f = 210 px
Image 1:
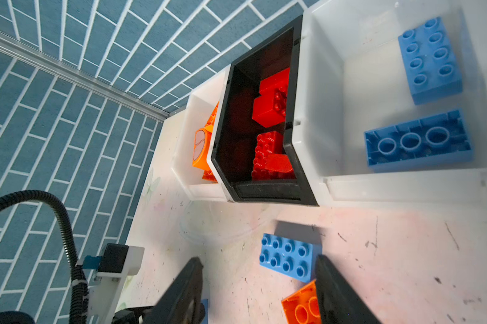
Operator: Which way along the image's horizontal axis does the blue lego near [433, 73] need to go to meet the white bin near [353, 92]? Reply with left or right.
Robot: left
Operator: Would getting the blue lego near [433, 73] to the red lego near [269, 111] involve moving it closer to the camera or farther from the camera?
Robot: farther
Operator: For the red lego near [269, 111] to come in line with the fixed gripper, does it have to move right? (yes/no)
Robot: no
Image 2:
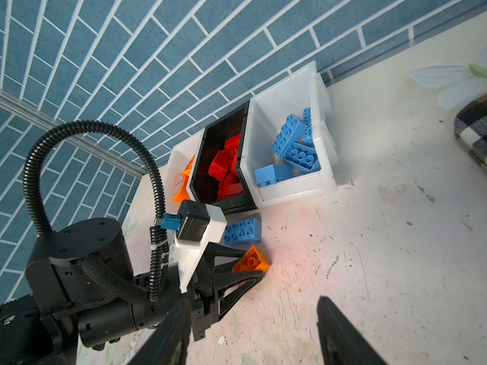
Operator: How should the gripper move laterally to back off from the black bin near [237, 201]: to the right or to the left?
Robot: right
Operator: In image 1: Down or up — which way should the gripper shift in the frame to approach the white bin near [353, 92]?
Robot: up
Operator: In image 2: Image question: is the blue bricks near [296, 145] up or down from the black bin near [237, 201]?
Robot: up
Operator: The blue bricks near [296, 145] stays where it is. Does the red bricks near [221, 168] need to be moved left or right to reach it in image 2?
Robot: right
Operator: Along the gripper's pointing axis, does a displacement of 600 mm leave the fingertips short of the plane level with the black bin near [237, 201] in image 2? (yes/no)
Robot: no
